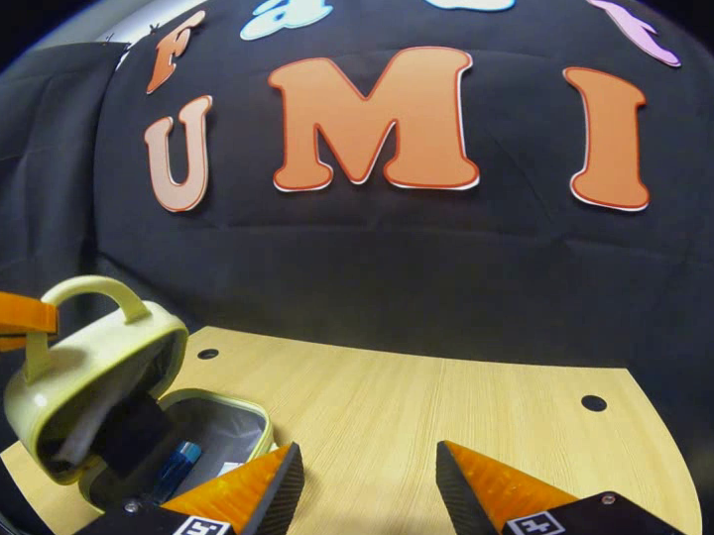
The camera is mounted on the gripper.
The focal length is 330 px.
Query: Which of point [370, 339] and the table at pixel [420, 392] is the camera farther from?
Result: Point [370, 339].
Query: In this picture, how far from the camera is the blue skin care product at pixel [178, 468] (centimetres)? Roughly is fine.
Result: 30 cm.
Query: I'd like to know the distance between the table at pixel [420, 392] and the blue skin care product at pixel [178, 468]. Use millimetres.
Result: 426 mm.
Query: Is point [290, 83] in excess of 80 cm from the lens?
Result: Nope.
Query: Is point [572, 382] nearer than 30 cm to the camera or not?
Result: Nope.
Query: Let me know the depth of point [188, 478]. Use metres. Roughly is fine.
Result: 0.30 m.
